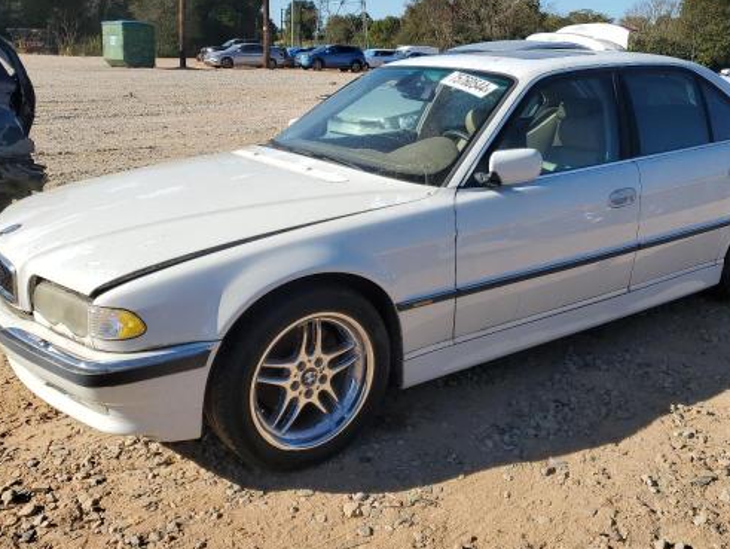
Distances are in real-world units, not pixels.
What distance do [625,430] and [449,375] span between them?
0.91m

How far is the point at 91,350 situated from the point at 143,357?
20 cm

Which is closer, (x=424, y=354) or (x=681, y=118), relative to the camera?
(x=424, y=354)

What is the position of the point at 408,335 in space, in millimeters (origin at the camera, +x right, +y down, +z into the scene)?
(179, 251, 3299)

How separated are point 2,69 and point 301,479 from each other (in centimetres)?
442

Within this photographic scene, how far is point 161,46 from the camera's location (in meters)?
56.7

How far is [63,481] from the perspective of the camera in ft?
10.2

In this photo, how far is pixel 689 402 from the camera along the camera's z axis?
12.3ft

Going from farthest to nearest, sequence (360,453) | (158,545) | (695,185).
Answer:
(695,185)
(360,453)
(158,545)

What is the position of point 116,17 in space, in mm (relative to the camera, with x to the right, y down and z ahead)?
(-19926, -20695, 64646)

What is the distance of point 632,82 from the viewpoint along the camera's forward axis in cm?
415

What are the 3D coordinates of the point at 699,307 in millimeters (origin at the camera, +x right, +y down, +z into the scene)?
(2092, 206, 4894)

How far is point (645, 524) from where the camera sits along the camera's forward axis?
2852 mm

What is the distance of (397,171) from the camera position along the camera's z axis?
11.6 ft

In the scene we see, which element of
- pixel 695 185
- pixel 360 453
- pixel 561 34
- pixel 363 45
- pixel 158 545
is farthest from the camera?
pixel 363 45

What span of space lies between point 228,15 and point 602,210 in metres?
66.0

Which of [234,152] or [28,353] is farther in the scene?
[234,152]

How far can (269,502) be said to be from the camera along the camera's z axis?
2992mm

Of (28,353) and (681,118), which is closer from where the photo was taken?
(28,353)

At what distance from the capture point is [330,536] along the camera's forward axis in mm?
2801

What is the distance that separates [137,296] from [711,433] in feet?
8.14

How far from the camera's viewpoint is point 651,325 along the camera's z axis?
183 inches

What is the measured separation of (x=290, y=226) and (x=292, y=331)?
0.40m
